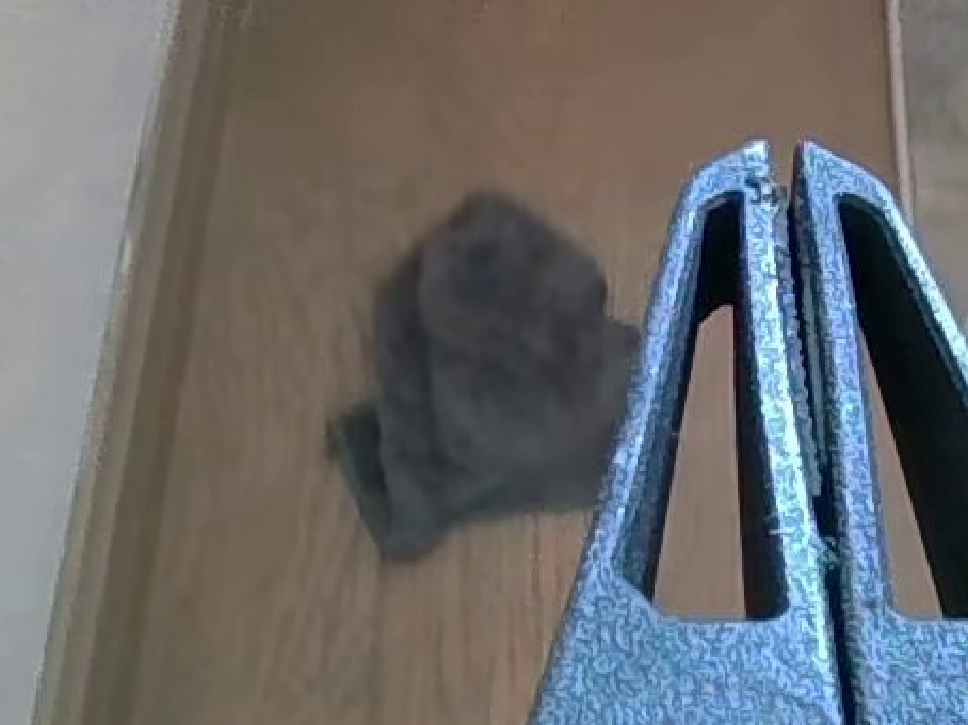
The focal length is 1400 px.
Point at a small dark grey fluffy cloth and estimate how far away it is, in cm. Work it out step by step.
Position in the image: (504, 350)
Opposite edges: (435, 542), (546, 222)
Size in pixels = √((546 − 435)² + (542 − 222)²) = 339 px
True size ≈ 18.8 cm
Depth = focal length × true size ÷ size in pixels = 1400 × 18.8 ÷ 339 = 77.6 cm
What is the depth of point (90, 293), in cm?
66.0
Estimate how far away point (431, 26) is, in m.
0.841
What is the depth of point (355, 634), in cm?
70.1
